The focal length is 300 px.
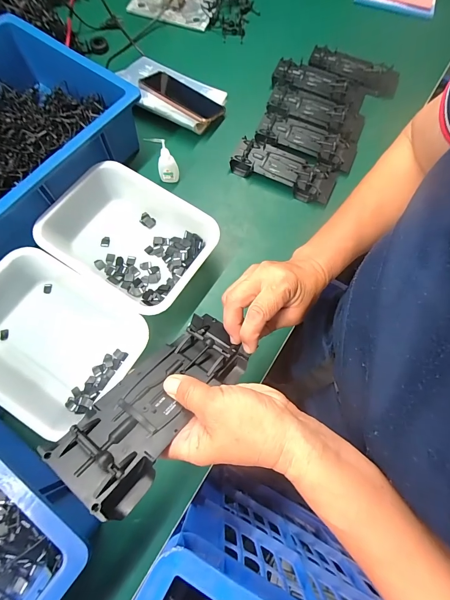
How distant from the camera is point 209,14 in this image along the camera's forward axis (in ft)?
2.37

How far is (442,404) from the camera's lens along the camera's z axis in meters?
0.18

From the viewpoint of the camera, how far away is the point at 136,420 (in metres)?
0.23

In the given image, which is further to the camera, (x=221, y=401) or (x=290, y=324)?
(x=290, y=324)

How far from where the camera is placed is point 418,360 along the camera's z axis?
0.20 m

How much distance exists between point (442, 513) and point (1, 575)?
0.48 m

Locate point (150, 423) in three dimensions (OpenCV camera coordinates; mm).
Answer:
(-59, 97, 235)

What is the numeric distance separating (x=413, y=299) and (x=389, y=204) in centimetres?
15.3

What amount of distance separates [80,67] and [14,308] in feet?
1.38

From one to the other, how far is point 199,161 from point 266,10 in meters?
0.49

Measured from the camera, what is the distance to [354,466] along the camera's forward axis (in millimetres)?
220

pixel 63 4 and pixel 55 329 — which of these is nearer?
pixel 55 329

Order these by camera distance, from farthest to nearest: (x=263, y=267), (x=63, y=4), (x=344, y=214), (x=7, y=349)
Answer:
(x=63, y=4)
(x=7, y=349)
(x=344, y=214)
(x=263, y=267)

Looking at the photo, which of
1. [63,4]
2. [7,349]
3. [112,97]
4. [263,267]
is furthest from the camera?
[63,4]

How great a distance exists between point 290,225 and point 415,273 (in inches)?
14.31

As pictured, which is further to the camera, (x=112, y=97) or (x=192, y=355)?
(x=112, y=97)

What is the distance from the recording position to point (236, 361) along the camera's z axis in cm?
30.4

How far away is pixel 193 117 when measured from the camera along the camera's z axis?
0.57 metres

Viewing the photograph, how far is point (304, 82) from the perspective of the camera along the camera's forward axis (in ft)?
2.09

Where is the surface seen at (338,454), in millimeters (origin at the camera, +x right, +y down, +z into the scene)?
(83, 113, 219)

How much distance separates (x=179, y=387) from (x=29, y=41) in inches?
26.94

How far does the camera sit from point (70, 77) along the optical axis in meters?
0.55

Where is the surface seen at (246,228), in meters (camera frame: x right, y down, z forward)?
(0.039, -0.129, 0.544)
